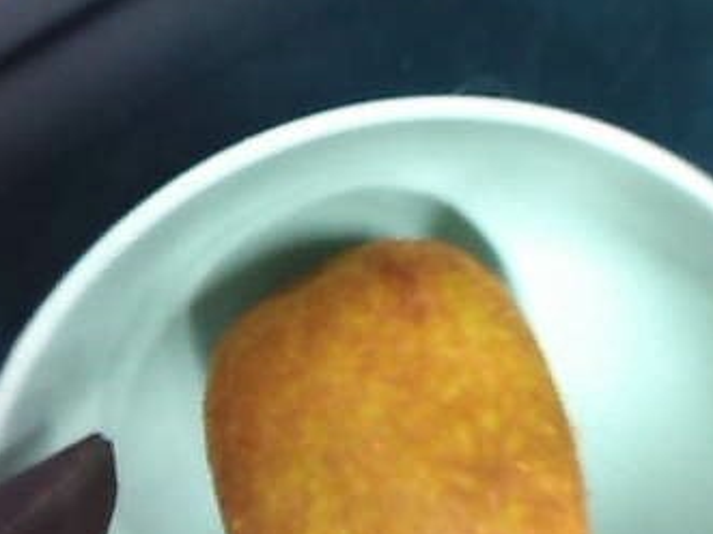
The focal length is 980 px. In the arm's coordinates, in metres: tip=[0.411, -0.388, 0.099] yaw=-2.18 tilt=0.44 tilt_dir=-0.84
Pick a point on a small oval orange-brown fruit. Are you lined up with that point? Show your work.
Small oval orange-brown fruit: at (397, 479)
Going straight down, the gripper lands at: (477, 438)
Error right in the image ≈ -0.012 m
Error up in the image ≈ -0.004 m
Image right, in the arm's axes = (cos(yaw), sin(yaw)) = (cos(-2.18), sin(-2.18)) = (-0.572, -0.820)
Image up, in the arm's axes = (-sin(yaw), cos(yaw)) = (0.820, -0.572)
Move = error right × image right + error up × image up = -0.012 × (-0.572, -0.820) + (-0.004) × (0.820, -0.572) = (0.004, 0.012) m
Goal = tip + move = (0.411, -0.388) + (0.004, 0.012) = (0.415, -0.376) m
Distance to move = √(0.004² + 0.012²) = 0.013 m
Lined up (within 0.02 m)? 0.013 < 0.02, so yes
